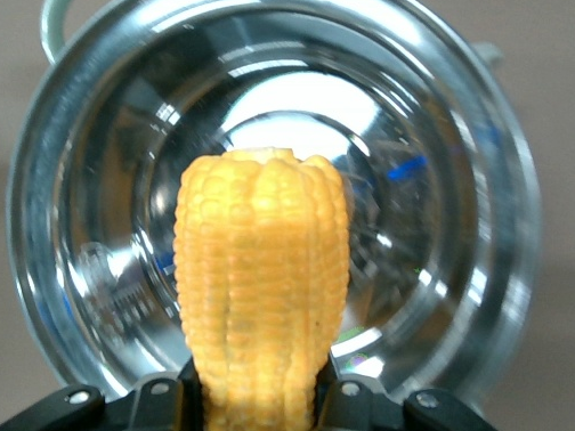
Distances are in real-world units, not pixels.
* **the point at x=186, y=73 → the point at x=324, y=325 length:** 6.8 inches
* **cob position in the image:** x=259, y=295
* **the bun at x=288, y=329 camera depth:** can't see any bun
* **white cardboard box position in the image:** can't see any white cardboard box
